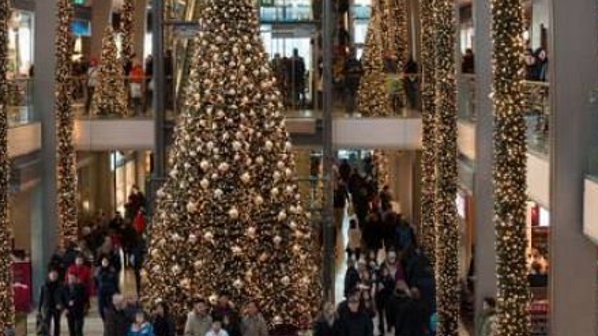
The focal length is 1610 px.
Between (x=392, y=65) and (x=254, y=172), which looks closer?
(x=254, y=172)

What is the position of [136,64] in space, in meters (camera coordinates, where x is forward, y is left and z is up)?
(39.55, 3.99, 2.55)

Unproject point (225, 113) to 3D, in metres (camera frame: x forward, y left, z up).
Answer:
(26.17, 1.20, 0.89)

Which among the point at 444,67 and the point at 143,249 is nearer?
the point at 444,67

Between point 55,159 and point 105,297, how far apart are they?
6.33 m

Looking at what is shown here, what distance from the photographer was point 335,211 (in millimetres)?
44738

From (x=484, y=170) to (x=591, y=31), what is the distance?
9693mm

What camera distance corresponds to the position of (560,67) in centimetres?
1660

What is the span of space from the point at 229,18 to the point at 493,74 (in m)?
10.1

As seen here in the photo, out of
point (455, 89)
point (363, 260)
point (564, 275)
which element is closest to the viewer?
point (564, 275)

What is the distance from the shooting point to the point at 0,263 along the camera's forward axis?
25377mm

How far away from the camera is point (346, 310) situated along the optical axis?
23.6 metres

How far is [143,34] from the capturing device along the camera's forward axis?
156 ft

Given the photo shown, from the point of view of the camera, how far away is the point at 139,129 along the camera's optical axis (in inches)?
1425

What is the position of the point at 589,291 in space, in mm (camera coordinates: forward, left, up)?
(16555, -2966, -1271)

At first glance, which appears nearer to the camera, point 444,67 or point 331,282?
point 444,67

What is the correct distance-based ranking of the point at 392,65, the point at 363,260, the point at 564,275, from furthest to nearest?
the point at 392,65, the point at 363,260, the point at 564,275

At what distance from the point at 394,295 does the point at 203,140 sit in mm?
3991

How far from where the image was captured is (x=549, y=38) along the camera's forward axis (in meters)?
16.8

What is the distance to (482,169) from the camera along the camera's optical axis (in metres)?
26.3

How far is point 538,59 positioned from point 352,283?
530cm

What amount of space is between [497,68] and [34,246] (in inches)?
719

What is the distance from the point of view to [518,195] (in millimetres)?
16545
